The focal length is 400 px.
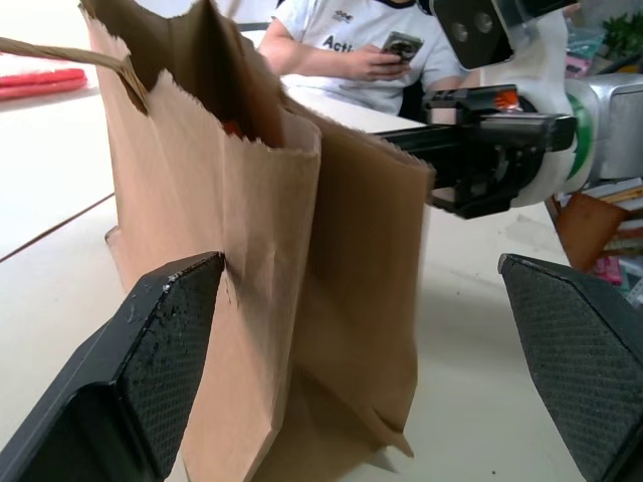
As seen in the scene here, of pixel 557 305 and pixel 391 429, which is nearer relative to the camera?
pixel 557 305

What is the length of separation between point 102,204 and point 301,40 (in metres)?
0.833

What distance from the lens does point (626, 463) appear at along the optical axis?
0.207ft

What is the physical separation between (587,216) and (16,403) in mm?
1058

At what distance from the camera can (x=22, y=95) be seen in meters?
0.405

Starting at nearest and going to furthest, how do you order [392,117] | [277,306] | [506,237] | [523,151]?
[277,306] < [523,151] < [506,237] < [392,117]

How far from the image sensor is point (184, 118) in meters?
0.095

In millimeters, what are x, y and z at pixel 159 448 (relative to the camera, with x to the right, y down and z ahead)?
(-27, 34, 65)

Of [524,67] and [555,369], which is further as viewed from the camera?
[524,67]

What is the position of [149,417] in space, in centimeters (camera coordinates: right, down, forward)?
(-2.7, 2.8, 6.2)

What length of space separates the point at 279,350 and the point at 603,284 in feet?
0.224

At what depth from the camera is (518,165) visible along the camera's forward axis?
0.178 m

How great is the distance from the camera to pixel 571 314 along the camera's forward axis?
7.4 centimetres

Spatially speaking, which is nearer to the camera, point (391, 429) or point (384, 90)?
point (391, 429)

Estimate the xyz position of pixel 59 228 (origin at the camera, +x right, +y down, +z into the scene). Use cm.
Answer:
(-17.5, -1.0, 26.2)

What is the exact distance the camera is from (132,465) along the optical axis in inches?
2.39

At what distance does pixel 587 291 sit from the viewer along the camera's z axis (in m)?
0.072

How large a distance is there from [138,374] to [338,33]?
103.7 centimetres

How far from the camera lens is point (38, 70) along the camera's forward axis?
0.417 meters

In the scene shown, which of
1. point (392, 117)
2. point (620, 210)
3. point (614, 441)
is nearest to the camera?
point (614, 441)

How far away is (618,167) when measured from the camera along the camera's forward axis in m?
0.213

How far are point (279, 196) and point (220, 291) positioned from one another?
0.042 meters
